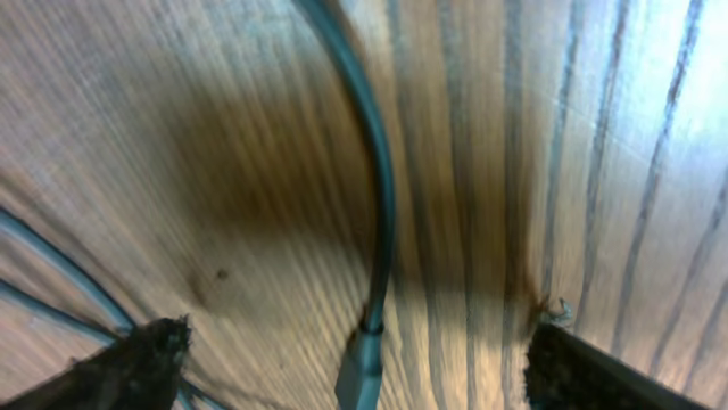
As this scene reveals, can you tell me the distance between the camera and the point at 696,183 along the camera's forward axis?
0.219 ft

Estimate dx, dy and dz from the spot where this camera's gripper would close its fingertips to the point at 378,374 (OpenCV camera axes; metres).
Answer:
(0.005, 0.016, 0.016)

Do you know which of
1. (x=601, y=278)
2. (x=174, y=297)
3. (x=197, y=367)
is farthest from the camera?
(x=197, y=367)

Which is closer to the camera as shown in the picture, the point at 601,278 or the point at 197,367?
the point at 601,278

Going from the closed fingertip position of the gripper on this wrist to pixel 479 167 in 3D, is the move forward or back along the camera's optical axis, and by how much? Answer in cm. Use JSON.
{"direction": "back", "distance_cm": 2.5}

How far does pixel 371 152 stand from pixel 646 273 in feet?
0.219

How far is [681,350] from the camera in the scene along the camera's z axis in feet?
0.308

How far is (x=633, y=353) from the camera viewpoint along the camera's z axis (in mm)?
97

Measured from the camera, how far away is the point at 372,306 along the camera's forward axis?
0.096 meters

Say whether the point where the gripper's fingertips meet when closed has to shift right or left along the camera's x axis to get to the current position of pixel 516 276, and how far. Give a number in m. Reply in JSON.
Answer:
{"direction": "right", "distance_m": 0.036}

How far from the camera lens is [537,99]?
0.061 m

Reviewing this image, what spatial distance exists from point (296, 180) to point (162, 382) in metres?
0.054

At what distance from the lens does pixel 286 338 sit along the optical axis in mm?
110

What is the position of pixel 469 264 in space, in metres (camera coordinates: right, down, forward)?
(0.025, 0.014, 0.084)

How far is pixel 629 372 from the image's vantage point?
67 mm

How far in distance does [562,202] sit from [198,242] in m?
0.082

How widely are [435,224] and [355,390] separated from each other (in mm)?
65

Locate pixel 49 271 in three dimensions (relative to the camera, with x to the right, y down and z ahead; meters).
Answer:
(-0.089, 0.019, 0.104)

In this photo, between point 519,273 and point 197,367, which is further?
point 197,367

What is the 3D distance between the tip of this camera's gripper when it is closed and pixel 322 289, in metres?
0.016

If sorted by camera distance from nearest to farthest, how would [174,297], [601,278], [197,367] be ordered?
[601,278], [174,297], [197,367]

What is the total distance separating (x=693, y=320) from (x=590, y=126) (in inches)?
2.45

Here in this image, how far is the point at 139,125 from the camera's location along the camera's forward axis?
73 mm

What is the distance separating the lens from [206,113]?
69 mm

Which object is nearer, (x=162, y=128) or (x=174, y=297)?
(x=162, y=128)

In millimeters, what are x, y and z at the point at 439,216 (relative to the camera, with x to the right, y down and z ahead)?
(17, 3, 78)
